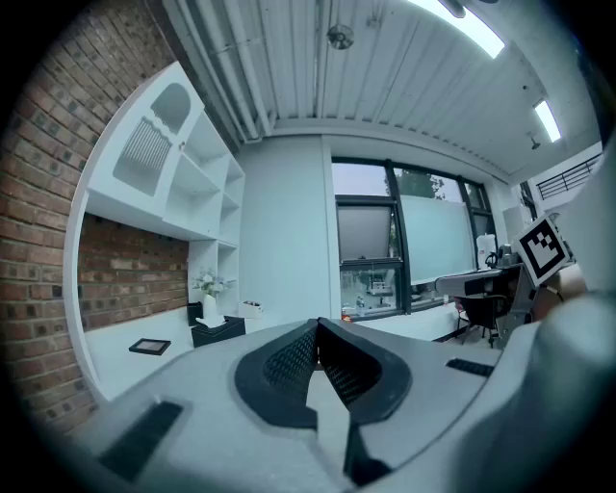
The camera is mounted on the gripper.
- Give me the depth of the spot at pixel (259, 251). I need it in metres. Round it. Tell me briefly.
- 1.4 meters.
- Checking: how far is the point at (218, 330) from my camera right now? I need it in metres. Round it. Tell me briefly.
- It's roughly 0.4 meters from the lens.
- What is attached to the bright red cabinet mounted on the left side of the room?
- The cabinet on the left side is white, not bright red, and it is attached to the wall.
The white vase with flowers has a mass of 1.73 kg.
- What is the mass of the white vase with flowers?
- The white vase with flowers has a mass of 1.73 kg.
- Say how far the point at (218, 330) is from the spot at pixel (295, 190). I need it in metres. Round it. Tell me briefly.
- About 1.4 meters apart.
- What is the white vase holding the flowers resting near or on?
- The white vase is by a black box-like object on the counter.
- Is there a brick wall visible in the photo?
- Yes, there is.
